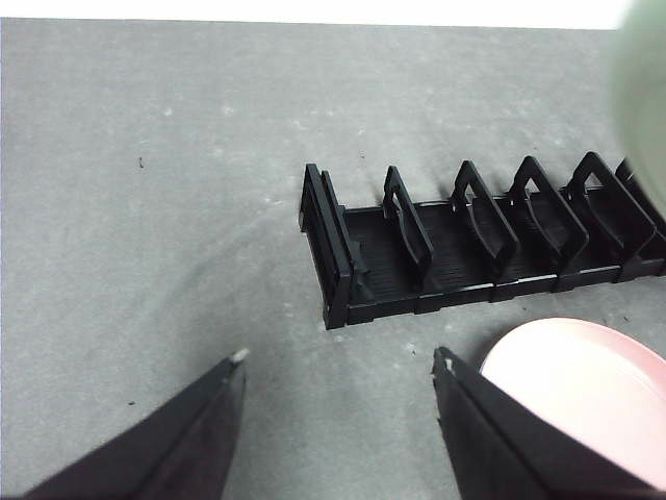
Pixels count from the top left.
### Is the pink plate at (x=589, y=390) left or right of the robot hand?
Right.

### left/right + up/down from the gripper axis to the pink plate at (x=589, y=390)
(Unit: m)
Right by 0.206 metres / down by 0.176 metres.

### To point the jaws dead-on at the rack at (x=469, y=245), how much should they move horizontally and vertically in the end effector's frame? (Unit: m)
Right by 0.123 metres / down by 0.084 metres.

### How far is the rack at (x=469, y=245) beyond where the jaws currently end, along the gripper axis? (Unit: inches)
Approximately 12.8 inches.

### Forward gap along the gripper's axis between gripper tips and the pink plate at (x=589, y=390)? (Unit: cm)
Approximately 22.5 centimetres.

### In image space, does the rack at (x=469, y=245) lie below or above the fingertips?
Above.

